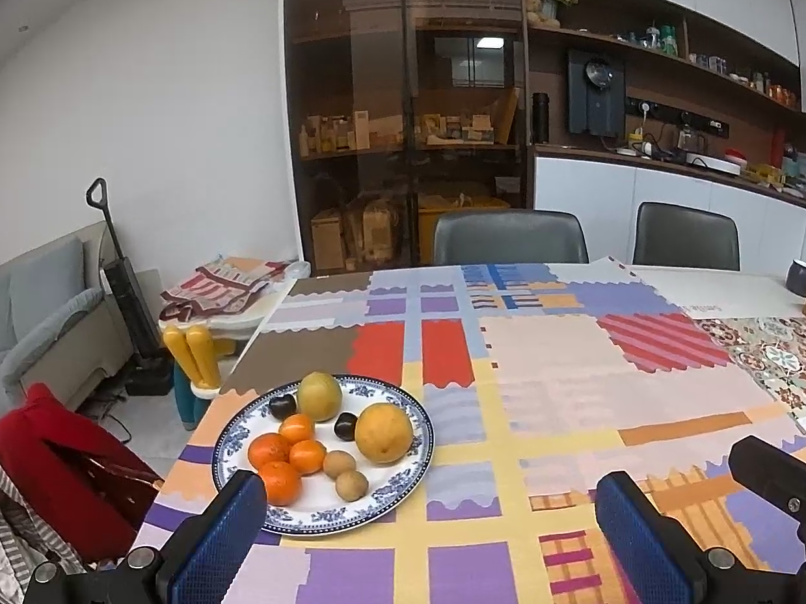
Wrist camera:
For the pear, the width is 5 centimeters.
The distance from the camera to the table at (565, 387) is 46 centimeters.
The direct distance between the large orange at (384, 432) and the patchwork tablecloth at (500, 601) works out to 17 centimeters.
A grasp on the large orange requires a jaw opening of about 5 centimeters.
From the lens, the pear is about 40 centimeters away.
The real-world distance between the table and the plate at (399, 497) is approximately 25 centimeters.
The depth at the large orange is 34 centimeters.
